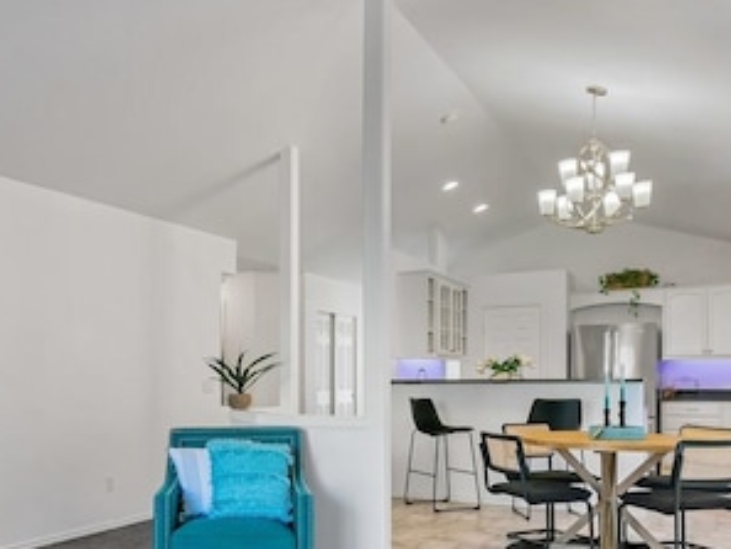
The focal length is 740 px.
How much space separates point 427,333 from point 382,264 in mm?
5028

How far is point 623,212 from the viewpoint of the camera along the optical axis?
5.75 meters

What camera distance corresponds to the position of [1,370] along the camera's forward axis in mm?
4644

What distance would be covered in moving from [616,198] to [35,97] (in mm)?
3761

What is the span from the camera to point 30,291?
4.94m

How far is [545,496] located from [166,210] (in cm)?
366

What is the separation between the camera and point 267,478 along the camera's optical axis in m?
3.58

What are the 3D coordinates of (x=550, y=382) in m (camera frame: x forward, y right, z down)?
(6.65, 1.54, 0.96)

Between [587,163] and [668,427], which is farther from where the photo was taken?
[668,427]

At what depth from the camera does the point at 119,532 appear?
17.2 feet

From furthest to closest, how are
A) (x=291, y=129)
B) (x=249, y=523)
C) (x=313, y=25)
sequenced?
(x=291, y=129) > (x=313, y=25) > (x=249, y=523)

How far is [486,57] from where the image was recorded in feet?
16.8

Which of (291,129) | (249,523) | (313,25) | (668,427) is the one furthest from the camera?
(668,427)

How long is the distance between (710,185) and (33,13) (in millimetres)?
6089

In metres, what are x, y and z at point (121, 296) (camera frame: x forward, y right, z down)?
(5.80, -1.98, 0.18)

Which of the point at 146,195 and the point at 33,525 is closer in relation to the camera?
the point at 33,525

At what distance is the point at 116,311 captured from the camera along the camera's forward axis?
5.73 metres

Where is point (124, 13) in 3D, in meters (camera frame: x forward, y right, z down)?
(3.86, -1.26, -1.33)

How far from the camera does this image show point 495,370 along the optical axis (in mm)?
7585

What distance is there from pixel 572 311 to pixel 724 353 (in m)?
1.81

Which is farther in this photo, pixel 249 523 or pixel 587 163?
pixel 587 163

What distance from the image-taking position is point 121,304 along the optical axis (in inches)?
228

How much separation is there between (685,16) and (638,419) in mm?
3101
